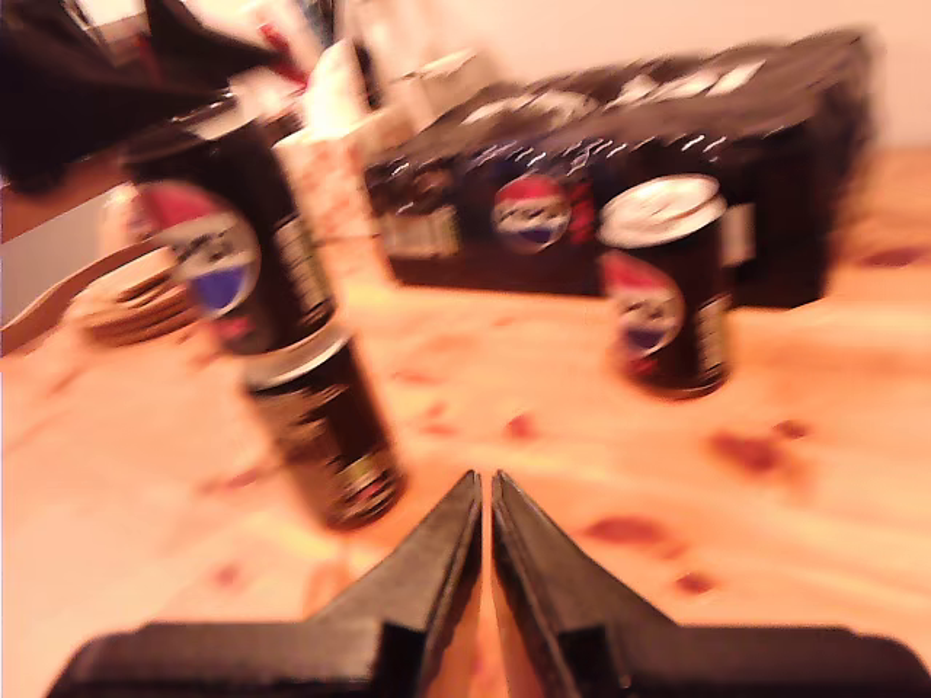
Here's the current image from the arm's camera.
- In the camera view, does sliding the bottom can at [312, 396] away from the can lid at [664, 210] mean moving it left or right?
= left
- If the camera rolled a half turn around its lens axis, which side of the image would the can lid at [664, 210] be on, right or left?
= left
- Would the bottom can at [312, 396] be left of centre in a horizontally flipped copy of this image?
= no
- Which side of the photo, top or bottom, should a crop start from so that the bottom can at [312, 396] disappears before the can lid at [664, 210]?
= bottom
